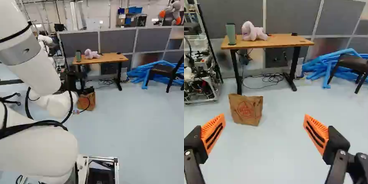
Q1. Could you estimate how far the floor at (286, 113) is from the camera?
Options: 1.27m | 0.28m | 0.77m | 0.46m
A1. 1.27m

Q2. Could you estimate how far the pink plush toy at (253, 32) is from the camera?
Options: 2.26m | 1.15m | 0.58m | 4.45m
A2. 1.15m

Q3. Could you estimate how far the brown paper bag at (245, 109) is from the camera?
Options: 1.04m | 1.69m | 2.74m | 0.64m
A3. 1.04m

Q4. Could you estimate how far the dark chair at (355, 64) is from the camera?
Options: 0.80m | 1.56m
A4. 1.56m

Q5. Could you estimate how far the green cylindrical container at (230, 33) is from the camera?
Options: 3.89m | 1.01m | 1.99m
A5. 1.01m

